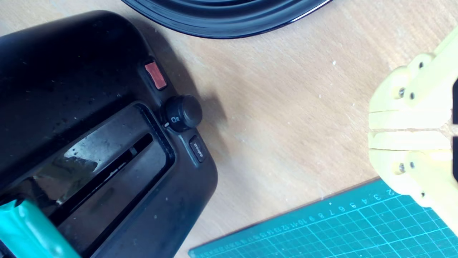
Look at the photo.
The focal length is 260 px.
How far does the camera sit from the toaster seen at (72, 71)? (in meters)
0.198 m.
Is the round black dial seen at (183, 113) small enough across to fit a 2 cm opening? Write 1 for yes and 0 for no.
0
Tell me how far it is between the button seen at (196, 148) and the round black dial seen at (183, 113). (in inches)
2.0 in.
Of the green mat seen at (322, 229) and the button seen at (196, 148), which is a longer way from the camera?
The green mat.
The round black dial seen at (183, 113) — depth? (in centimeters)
25.6 cm.
